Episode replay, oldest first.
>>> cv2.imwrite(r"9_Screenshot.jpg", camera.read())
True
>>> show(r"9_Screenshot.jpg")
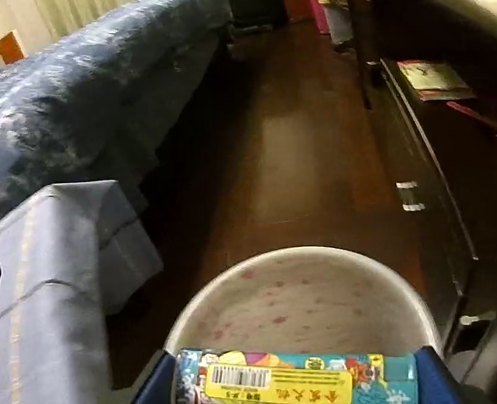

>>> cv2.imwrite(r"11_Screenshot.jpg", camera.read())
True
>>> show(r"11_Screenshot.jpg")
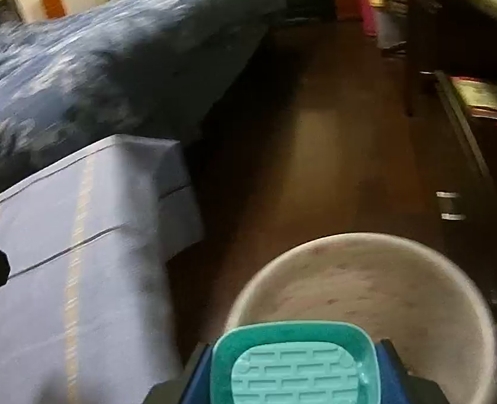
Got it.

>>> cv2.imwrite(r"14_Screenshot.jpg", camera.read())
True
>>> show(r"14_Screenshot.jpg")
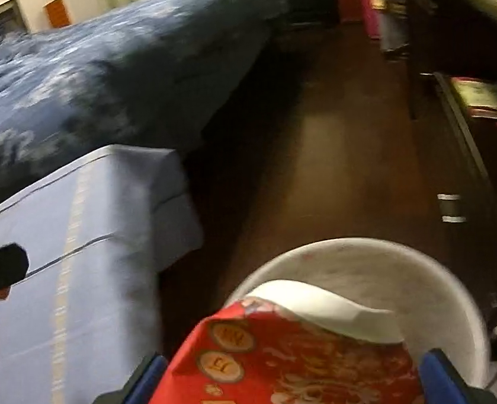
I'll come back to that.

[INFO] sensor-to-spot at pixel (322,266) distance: 13.5 inches
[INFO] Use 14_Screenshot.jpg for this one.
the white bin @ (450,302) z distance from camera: 10.4 inches
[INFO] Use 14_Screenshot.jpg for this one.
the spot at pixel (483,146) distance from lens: 19.6 inches
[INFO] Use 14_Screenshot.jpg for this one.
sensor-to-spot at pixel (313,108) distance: 58.4 inches
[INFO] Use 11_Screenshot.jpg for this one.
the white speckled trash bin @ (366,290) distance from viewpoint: 14.5 inches
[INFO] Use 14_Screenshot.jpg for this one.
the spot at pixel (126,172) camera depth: 16.9 inches
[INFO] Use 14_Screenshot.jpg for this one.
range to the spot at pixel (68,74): 23.4 inches
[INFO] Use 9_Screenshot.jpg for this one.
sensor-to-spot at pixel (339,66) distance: 66.8 inches
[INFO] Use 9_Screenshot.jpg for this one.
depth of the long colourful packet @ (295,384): 3.9 inches
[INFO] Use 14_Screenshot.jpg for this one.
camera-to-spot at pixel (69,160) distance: 21.5 inches
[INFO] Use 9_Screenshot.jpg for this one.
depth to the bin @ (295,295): 14.1 inches
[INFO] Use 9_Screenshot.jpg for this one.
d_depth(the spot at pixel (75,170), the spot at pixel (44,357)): 17.0 inches
